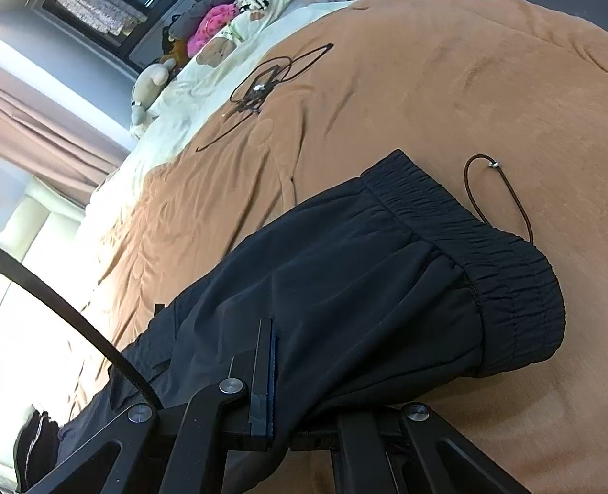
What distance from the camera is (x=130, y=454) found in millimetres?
47

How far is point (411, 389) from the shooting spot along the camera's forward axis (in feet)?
0.26

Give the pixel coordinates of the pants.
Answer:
(352, 293)

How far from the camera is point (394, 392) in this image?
7.7 cm

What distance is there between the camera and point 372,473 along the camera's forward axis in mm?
47

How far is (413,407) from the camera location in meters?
0.07
